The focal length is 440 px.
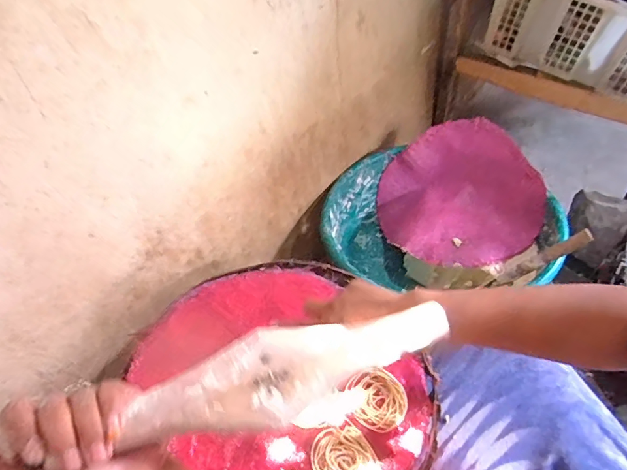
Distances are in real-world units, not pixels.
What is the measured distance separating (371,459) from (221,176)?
431mm

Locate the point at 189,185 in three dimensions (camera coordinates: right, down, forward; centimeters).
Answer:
(-17.7, -7.1, 62.2)

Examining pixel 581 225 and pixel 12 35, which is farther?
pixel 581 225

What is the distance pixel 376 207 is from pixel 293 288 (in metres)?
0.470

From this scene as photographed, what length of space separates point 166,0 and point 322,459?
0.528 m

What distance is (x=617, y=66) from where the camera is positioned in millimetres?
813

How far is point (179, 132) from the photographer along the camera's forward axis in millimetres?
571

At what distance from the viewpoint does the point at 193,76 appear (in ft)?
1.828

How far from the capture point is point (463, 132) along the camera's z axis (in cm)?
91.8

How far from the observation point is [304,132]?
0.776 metres

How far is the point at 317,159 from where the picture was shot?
83.5 centimetres

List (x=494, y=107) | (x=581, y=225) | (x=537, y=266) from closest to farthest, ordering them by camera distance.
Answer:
(x=537, y=266), (x=581, y=225), (x=494, y=107)

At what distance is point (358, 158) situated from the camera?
934mm

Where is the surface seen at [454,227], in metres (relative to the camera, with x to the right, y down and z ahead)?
(0.284, -0.015, 0.876)

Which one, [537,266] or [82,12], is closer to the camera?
[82,12]

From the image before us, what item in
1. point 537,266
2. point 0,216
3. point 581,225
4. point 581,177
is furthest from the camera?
point 581,177

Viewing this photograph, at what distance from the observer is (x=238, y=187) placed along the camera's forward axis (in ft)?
2.289

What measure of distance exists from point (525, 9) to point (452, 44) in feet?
0.631

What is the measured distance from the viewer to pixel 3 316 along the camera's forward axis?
1.610 ft

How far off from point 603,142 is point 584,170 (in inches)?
3.85

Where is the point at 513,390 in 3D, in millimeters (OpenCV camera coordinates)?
(243, 190, 532)

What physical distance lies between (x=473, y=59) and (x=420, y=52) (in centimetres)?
13.2

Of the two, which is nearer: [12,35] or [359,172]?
[12,35]
